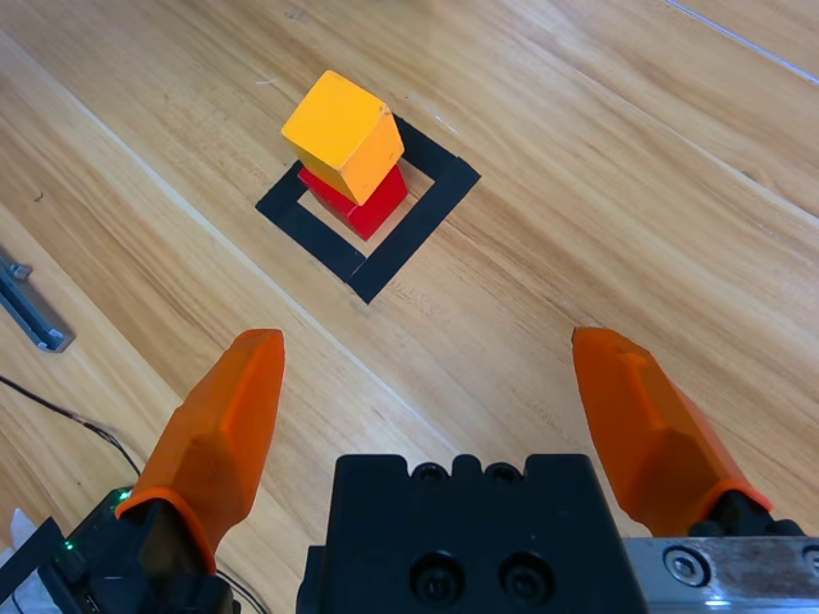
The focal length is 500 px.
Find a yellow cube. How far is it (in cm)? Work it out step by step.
Position in the image: (342, 134)
Endpoints: (301, 104), (391, 169)
Apparent size = sqrt((391 - 301)^2 + (169 - 104)^2) = 111 px
Actual size: about 5.3 cm
Distance = focal length * actual size / apparent size = 500 * 5.3 / 111 = 23.9 cm
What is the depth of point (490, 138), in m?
0.303
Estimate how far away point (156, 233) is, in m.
0.332
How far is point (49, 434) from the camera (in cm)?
31.8
